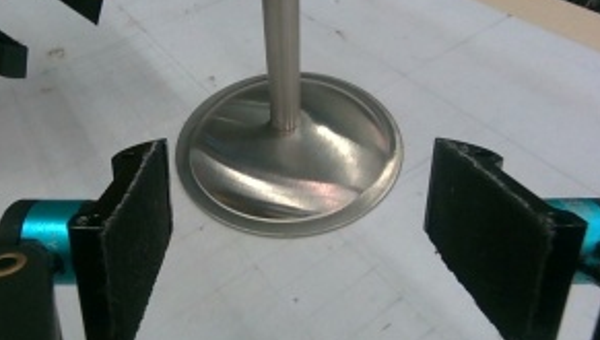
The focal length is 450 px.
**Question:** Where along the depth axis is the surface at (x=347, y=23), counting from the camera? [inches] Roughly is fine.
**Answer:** 16

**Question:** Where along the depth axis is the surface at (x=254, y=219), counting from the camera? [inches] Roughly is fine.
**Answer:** 10

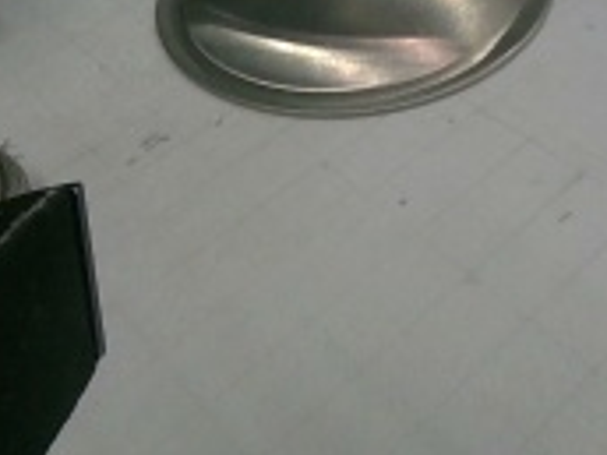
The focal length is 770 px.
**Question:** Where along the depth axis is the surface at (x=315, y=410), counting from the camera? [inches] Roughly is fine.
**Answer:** 7

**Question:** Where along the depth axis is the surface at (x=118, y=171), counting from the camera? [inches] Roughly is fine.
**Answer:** 9

